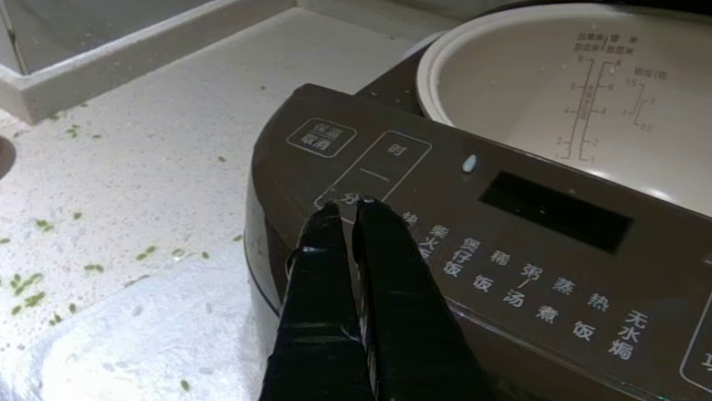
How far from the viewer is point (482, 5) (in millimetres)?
708

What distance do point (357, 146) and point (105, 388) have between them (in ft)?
0.791

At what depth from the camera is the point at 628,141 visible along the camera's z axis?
0.428 m

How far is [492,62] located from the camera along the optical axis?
0.381 metres

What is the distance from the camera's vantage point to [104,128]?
57.9 centimetres

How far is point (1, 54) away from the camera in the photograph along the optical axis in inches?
22.45

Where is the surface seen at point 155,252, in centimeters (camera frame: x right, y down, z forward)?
(-15.6, 4.1, 44.5)

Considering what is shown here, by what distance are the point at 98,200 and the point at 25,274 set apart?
0.094 metres

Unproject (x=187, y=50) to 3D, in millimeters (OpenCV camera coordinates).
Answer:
(-203, -179, 710)

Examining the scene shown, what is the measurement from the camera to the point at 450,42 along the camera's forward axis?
0.345m

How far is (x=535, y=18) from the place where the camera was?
0.384 metres

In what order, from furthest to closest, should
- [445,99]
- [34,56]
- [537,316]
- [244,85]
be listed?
[244,85] > [34,56] > [445,99] > [537,316]

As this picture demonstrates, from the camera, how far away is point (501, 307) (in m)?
0.160

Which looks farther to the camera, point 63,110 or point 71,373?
point 63,110

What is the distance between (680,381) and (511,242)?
5.6 centimetres

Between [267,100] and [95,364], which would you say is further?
[267,100]

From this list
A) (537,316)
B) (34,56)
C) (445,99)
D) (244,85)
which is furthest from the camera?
(244,85)

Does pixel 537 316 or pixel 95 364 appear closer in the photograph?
pixel 537 316

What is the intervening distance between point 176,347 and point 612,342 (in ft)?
0.946

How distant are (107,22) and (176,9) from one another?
3.79 inches

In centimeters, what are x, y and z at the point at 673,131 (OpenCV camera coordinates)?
(21.2, -4.5, 41.2)

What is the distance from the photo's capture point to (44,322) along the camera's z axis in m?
0.384

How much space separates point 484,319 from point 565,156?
0.307 metres
